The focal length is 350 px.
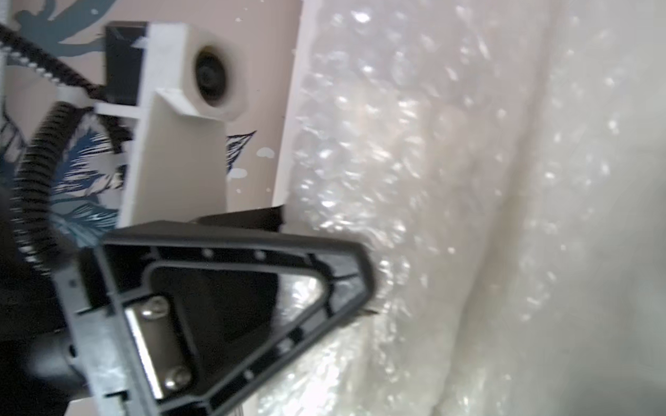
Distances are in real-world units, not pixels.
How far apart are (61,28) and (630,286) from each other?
68.2 centimetres

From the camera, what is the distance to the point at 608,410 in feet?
0.229

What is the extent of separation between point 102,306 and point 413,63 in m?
0.115

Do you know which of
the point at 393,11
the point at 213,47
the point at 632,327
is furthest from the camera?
the point at 213,47

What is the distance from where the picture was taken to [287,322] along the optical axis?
0.110 meters

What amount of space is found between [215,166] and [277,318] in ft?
0.286

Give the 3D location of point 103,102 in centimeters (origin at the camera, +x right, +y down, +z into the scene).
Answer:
(-8.7, -3.8, 16.2)

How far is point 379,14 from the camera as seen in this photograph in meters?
0.092

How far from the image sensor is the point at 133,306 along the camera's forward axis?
11.4 centimetres

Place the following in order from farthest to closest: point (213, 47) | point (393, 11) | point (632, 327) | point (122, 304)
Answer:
point (213, 47) → point (122, 304) → point (393, 11) → point (632, 327)

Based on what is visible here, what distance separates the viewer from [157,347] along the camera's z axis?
0.115m

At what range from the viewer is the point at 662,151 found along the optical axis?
64mm

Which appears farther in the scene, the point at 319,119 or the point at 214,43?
the point at 214,43

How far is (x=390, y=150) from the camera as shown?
9.6 cm

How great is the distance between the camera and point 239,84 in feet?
0.573

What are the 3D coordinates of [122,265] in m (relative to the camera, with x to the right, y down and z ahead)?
(-0.061, 0.017, 0.117)

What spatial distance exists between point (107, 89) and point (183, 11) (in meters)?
0.499

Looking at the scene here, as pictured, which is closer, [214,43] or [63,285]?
[63,285]

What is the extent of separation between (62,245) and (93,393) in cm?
5.8

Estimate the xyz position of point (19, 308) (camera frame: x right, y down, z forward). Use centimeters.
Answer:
(-12.6, 4.0, 16.9)

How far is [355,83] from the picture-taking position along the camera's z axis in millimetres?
96

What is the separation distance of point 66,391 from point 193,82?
143 millimetres

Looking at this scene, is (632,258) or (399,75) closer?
(632,258)
